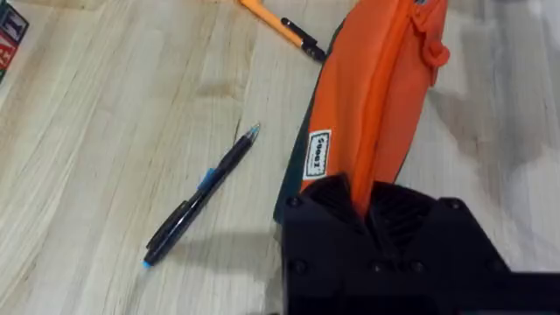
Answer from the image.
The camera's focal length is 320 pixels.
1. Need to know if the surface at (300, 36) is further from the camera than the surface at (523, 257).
yes
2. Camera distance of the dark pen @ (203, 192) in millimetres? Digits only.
261
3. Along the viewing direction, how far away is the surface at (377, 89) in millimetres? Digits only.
191
